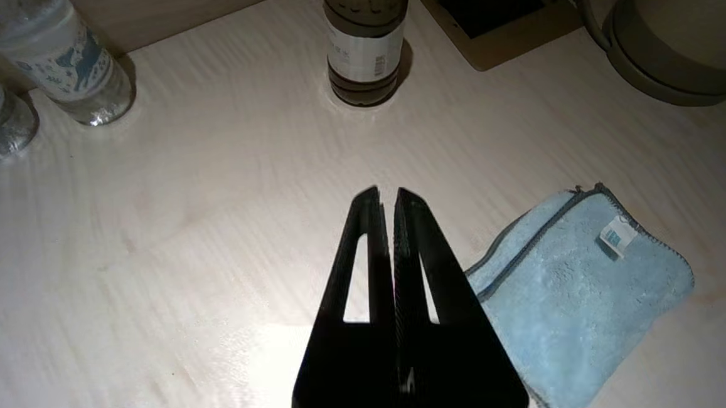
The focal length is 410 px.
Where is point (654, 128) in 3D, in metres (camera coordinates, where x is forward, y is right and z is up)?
(0.395, 0.275, 0.072)

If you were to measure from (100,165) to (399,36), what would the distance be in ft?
0.926

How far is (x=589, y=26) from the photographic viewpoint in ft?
1.387

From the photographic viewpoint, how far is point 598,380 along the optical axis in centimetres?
28.9

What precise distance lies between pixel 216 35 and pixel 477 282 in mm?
347

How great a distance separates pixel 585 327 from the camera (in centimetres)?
29.5

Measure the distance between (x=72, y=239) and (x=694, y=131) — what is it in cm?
56.9

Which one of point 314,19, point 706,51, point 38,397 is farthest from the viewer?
point 314,19

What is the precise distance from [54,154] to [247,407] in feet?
0.929

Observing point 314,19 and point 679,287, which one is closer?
point 679,287

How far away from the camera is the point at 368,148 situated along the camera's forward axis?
37.5 centimetres

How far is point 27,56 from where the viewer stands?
283 millimetres

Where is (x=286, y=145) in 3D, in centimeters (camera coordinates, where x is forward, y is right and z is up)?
(37.3, -6.9, 5.3)

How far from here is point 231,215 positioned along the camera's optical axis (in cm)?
34.7

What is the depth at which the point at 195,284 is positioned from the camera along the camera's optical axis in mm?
323

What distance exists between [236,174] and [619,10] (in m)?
0.380

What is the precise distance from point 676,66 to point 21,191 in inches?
22.83

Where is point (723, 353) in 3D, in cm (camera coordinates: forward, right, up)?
(32.1, 28.0, -11.6)

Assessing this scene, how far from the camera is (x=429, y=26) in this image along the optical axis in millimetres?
429

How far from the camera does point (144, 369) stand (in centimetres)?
29.8

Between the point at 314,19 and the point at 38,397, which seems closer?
the point at 38,397

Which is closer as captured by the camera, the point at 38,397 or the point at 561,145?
the point at 38,397

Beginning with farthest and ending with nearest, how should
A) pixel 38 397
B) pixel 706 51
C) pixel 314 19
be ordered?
pixel 314 19 > pixel 706 51 > pixel 38 397
